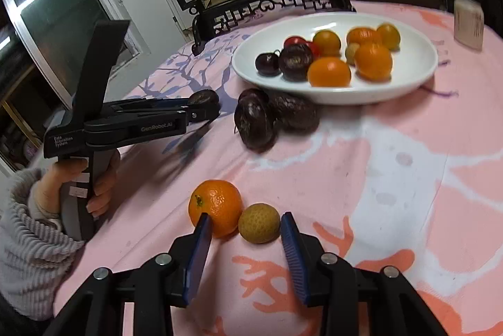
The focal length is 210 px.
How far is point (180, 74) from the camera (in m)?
0.399
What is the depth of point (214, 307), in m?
0.107
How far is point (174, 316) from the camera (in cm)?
10.8
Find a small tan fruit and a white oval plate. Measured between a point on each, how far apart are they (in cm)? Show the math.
Small tan fruit: pixel (260, 220), depth: about 12.1 cm
White oval plate: pixel (415, 64), depth: about 16.6 cm
Difference in the image plane: about 23.3 cm
Depth difference = 16.6 - 12.1 = 4.5 cm
Distance = sqrt(difference in the image plane^2 + depth difference^2) = sqrt(23.3^2 + 4.5^2) = 23.7 cm
